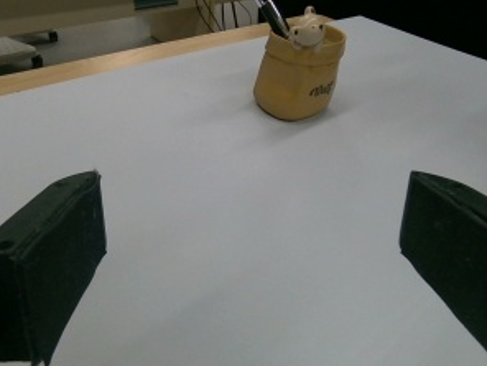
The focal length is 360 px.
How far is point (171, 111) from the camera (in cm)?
36.9
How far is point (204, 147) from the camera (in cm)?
32.3
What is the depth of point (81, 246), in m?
0.09
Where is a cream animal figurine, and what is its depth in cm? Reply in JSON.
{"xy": [306, 35], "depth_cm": 30.5}
